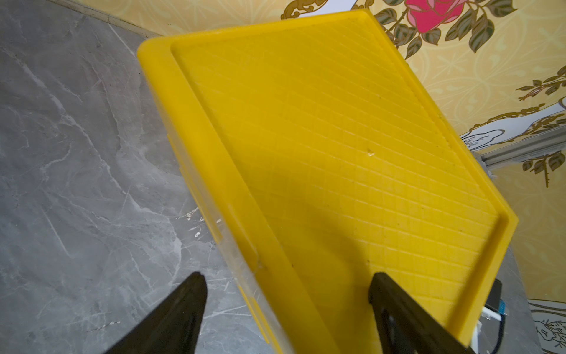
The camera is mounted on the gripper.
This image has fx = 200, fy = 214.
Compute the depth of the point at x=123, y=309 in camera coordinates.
The distance between the lens and the point at x=123, y=309 is 0.226 m.
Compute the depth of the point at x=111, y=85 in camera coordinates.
The distance between the lens and the point at x=111, y=85 is 0.298 m.
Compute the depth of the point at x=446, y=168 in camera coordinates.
The distance between the lens and the point at x=446, y=168 is 0.153 m.
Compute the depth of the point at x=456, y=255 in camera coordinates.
The distance between the lens and the point at x=456, y=255 is 0.128 m.
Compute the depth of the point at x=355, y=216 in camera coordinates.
The distance between the lens and the point at x=355, y=216 is 0.110 m.
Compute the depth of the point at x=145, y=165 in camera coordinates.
The distance between the lens and the point at x=145, y=165 is 0.280 m.
